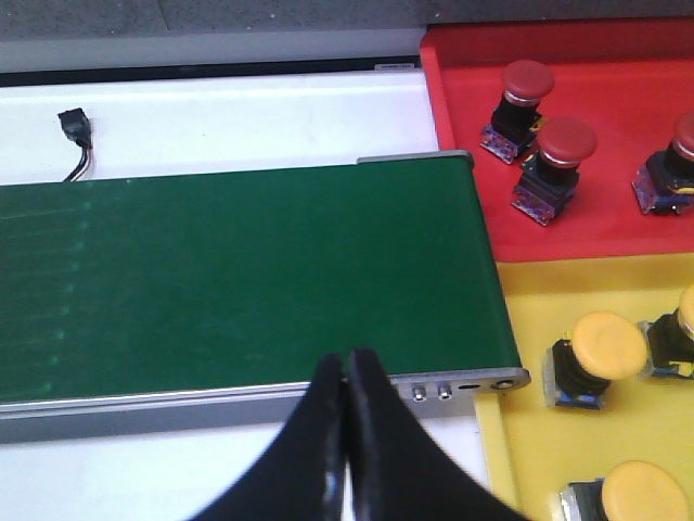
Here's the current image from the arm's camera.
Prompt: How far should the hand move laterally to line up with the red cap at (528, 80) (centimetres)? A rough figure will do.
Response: 13 cm to the right

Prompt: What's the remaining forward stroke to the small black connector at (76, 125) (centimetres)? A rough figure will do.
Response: 37 cm

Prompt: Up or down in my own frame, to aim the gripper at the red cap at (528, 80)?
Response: up

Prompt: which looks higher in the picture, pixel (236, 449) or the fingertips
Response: the fingertips

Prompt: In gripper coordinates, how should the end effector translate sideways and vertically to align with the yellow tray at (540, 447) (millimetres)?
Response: 115 mm to the right / 156 mm down

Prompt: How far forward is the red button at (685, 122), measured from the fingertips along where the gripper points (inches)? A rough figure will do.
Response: 11 in

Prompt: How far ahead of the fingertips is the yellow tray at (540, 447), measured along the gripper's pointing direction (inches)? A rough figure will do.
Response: 6 in

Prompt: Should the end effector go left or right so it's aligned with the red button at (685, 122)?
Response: right

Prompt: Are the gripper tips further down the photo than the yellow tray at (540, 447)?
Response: no

